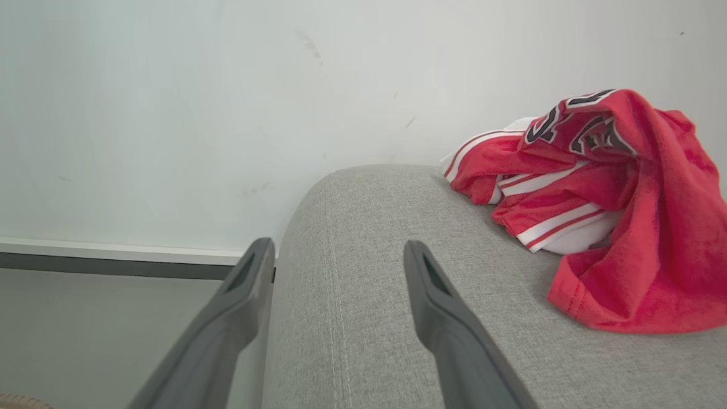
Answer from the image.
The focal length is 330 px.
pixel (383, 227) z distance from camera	10.5 inches
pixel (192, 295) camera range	22.3 inches
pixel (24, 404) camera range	9.9 inches
